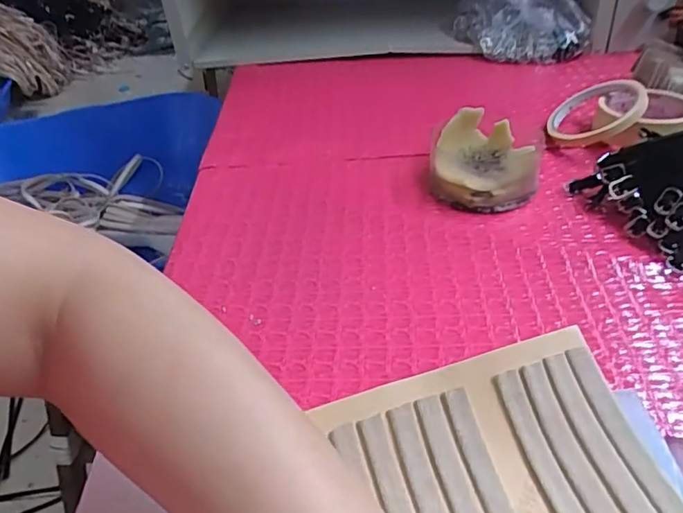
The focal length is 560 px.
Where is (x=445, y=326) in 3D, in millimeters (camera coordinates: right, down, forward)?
(69, 47, 371)

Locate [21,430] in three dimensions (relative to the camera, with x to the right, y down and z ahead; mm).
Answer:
(-697, 377, 1213)

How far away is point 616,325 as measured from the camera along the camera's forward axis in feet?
1.188

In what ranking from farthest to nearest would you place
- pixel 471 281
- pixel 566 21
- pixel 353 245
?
1. pixel 566 21
2. pixel 353 245
3. pixel 471 281

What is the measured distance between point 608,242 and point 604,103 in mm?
201

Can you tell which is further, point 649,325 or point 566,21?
point 566,21

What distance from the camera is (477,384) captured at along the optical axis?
0.251 meters

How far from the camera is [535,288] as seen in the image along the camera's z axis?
39.5cm

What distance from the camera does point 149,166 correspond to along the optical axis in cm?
111.6

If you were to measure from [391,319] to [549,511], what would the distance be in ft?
0.562

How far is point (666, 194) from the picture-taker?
409mm

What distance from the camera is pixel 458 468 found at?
234 millimetres

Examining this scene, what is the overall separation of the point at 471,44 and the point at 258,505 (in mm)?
728

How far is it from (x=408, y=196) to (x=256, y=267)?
157 millimetres

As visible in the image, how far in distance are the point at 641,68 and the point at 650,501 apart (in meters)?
0.546

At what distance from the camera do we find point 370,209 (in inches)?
19.38

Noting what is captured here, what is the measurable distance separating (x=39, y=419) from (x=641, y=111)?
127.3 centimetres

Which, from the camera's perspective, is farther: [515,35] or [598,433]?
[515,35]

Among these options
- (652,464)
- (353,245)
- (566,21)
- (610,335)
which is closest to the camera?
(652,464)

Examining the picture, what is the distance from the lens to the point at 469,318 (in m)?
0.377

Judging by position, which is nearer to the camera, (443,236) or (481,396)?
(481,396)

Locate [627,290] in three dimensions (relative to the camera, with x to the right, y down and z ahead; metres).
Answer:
(0.198, 0.024, 0.386)

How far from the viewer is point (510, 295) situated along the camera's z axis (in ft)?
1.281
